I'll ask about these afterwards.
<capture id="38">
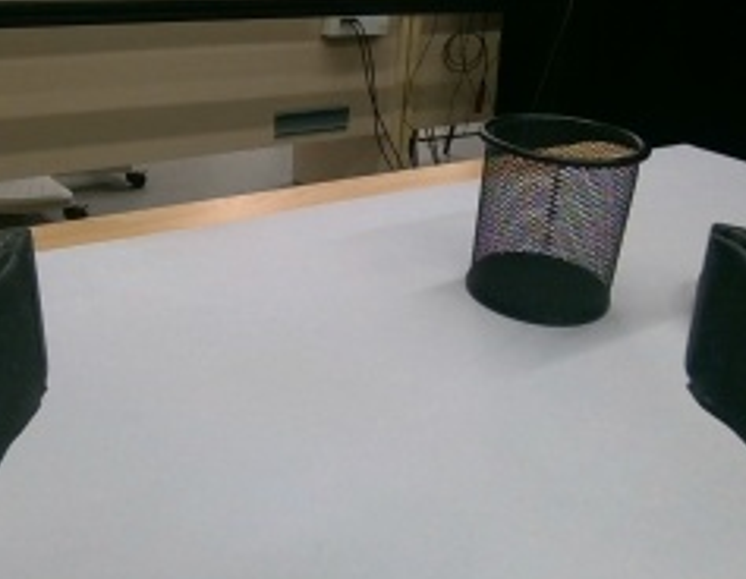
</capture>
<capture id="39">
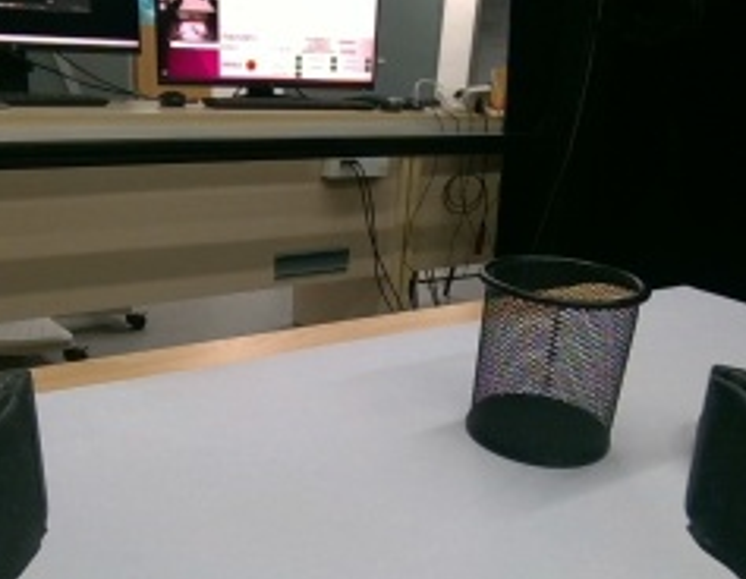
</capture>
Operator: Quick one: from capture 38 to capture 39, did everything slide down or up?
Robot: down
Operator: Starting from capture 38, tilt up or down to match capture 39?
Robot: up
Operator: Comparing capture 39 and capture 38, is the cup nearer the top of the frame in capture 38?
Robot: yes
